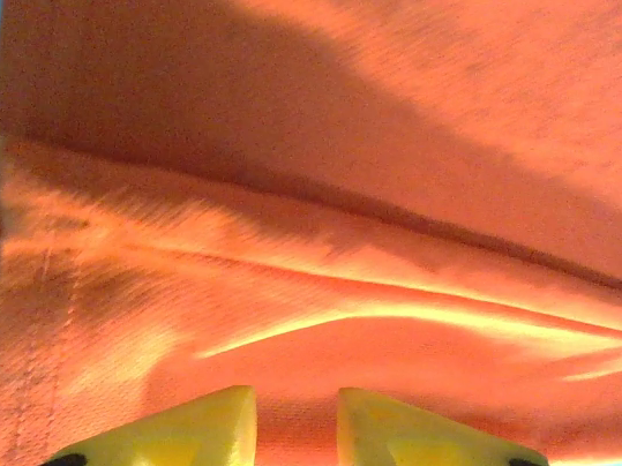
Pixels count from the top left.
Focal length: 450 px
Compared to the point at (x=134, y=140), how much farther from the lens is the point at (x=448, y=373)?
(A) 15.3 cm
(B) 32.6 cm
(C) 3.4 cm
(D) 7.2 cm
(D) 7.2 cm
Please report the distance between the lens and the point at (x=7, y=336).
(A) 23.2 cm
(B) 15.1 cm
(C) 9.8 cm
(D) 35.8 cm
(C) 9.8 cm
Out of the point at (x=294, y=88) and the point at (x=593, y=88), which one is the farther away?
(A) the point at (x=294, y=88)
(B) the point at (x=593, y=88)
(B) the point at (x=593, y=88)
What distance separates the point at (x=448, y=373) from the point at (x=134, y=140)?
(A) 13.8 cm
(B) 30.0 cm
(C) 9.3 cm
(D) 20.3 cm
(A) 13.8 cm
